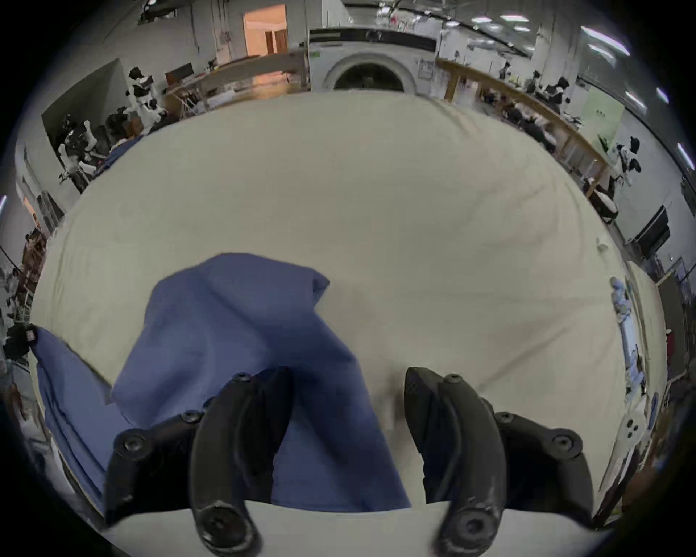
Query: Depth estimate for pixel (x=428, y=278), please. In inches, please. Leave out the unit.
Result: 5.6
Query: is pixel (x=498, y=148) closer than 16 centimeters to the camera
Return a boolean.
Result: False
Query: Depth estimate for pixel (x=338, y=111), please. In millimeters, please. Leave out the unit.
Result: 313
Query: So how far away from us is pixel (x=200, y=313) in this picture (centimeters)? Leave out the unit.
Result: 11.1
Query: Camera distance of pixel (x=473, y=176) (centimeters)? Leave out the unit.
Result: 21.1
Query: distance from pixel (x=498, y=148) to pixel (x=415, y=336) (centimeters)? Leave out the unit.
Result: 41.3
